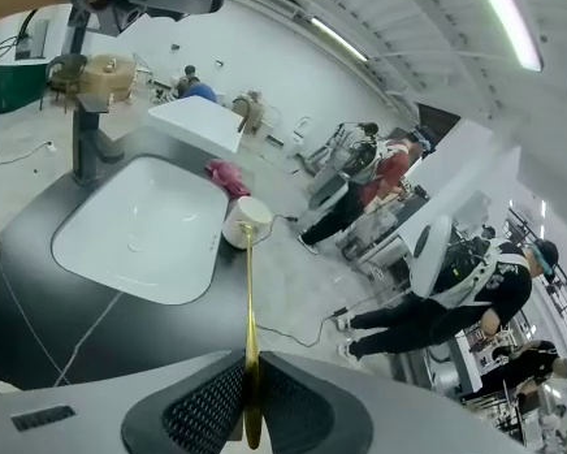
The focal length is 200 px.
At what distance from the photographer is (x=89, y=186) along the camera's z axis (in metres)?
0.29

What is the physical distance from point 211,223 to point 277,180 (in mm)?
2773

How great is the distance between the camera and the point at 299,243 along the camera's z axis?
2161 millimetres

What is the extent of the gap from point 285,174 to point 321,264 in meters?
1.97

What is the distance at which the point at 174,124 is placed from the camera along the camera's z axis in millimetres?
1177

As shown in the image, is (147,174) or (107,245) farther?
(147,174)

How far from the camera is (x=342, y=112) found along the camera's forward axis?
4306mm

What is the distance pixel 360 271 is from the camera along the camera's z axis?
260.5 centimetres

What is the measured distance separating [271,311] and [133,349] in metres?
1.21

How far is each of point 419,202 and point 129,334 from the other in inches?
117.76

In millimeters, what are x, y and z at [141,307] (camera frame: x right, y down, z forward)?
(-202, 112, 220)

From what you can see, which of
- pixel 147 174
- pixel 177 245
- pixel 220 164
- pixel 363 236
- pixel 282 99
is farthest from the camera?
pixel 282 99

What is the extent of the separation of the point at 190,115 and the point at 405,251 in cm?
279.1

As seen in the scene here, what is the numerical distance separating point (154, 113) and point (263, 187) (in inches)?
65.15

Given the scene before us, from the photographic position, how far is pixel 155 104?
8.718 ft

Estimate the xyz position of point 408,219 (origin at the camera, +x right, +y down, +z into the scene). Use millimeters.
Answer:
(1583, -131, 2342)

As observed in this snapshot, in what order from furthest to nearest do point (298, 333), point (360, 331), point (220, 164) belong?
point (360, 331), point (298, 333), point (220, 164)

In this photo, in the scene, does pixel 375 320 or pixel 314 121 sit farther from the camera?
pixel 314 121

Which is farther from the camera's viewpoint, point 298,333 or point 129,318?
point 298,333

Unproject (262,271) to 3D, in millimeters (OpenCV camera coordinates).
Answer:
(-167, 350, 1523)

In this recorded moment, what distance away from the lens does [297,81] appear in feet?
12.73

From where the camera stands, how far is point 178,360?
0.20 metres

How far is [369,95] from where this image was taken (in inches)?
160.40
